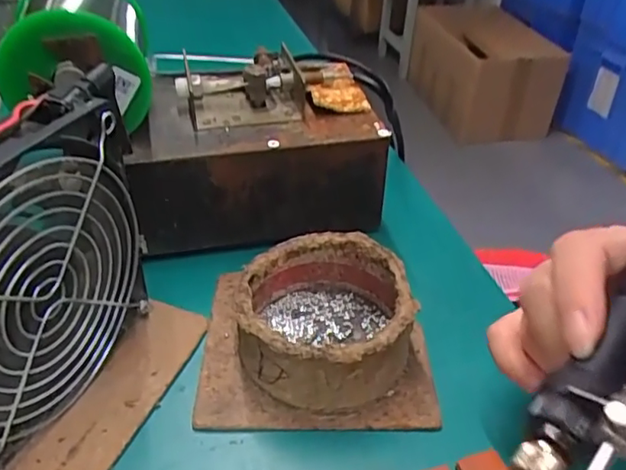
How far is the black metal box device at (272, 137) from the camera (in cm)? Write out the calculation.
Endpoints: (124, 160), (388, 158)
Actual size: about 16.4 cm
Apparent size = sqrt((388 - 124)^2 + (160 - 158)^2) = 264 px
Focal length: about 580 px
Distance from the camera = focal length * actual size / apparent size = 580 * 16.4 / 264 = 36.0 cm
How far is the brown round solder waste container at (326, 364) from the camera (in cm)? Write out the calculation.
Endpoints: (235, 307), (419, 307)
Actual size: about 8.8 cm
Apparent size = 419 - 235 = 184 px
Distance from the camera = focal length * actual size / apparent size = 580 * 8.8 / 184 = 27.7 cm
